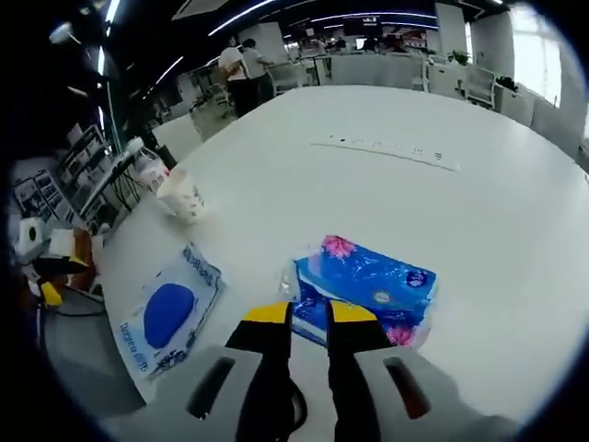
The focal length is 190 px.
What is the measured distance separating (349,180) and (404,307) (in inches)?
8.24

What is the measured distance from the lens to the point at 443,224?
0.21 m

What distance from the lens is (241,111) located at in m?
2.47

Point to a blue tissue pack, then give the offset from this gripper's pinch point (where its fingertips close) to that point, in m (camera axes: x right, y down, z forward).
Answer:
(369, 285), offset (0.050, 0.009, 0.037)

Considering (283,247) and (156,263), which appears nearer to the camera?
(283,247)

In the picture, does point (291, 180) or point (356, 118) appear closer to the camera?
point (291, 180)

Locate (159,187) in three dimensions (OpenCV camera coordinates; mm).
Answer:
(-262, -52, 282)

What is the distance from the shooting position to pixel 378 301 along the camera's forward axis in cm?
14.9

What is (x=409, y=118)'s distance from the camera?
42.4 centimetres

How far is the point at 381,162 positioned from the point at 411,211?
0.12m

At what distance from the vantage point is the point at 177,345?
15.8cm

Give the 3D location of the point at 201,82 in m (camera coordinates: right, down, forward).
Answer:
(-2.591, -3.382, 3.562)

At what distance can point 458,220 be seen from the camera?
7.93 inches

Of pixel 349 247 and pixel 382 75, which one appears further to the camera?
pixel 382 75

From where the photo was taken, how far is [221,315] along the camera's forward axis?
0.627ft

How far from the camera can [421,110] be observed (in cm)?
45.8

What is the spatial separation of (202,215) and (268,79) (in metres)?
3.44

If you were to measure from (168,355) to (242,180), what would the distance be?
1.075ft
